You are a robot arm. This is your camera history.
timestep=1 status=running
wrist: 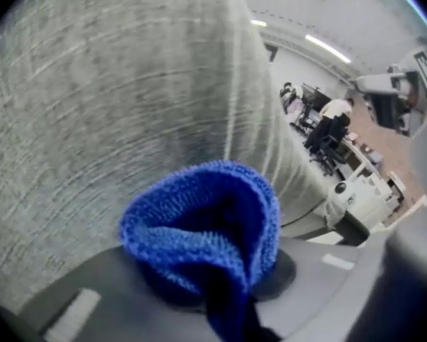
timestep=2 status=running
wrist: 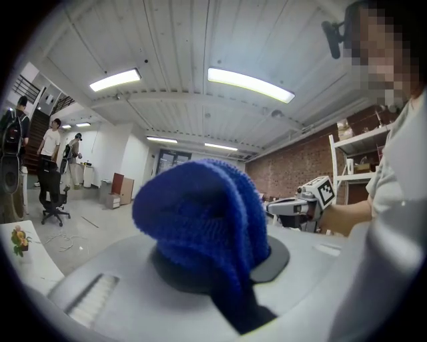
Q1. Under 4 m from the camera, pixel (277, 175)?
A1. yep

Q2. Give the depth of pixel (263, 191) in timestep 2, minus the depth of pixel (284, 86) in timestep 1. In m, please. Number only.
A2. 1.87

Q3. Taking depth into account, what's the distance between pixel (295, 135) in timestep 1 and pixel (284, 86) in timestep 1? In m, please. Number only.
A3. 1.94

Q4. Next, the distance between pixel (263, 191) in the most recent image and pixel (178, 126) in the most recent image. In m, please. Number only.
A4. 3.77

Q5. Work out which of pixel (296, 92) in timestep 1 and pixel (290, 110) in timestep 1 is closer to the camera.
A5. pixel (296, 92) in timestep 1

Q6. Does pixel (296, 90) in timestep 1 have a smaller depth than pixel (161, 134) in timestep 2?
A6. yep

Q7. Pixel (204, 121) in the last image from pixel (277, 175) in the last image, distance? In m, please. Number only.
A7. 2.76

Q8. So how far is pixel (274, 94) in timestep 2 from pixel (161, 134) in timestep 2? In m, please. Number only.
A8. 3.86

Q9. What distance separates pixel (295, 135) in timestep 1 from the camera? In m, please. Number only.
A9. 3.02

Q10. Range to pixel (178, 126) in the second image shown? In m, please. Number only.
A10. 3.13

